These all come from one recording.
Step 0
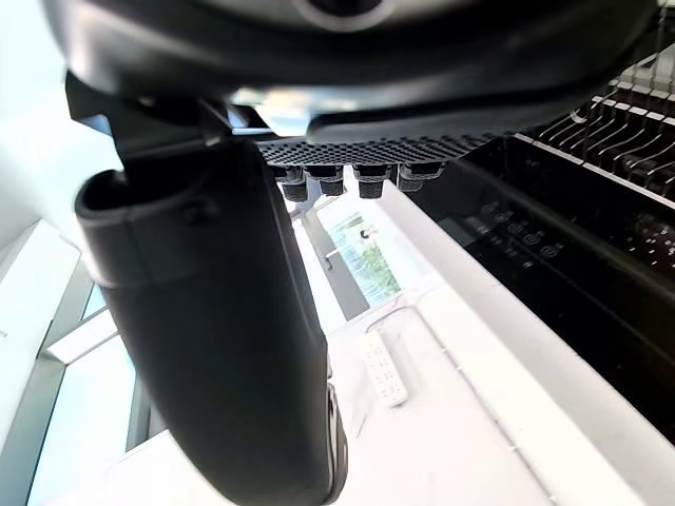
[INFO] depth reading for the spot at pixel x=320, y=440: 7.1 centimetres.
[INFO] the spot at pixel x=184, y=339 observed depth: 5.0 centimetres.
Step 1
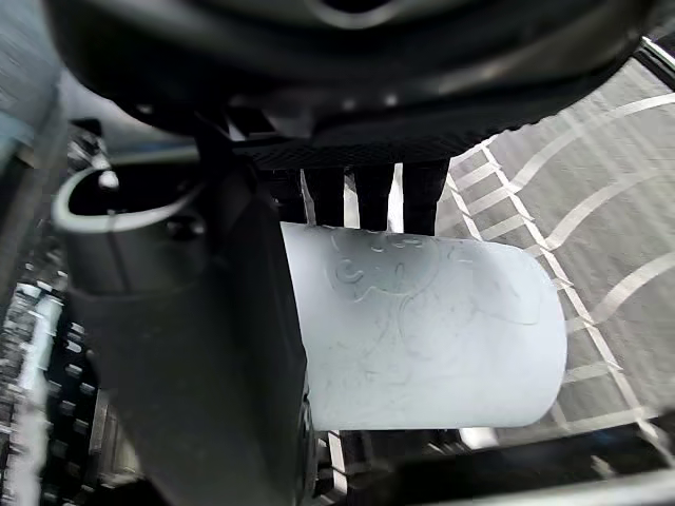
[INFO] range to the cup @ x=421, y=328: 9.7 centimetres.
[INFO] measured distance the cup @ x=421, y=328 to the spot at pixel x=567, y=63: 7.2 centimetres.
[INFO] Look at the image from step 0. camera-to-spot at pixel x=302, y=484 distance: 7.0 centimetres.
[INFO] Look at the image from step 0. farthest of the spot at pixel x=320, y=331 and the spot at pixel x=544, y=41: The spot at pixel x=320, y=331.
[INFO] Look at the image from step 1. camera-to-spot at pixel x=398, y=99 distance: 4.8 centimetres.
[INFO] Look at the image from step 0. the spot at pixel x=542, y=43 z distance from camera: 3.9 centimetres.
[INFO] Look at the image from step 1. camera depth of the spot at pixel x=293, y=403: 6.5 centimetres.
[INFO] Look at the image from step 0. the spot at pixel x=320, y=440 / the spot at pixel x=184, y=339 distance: 3.9 centimetres.
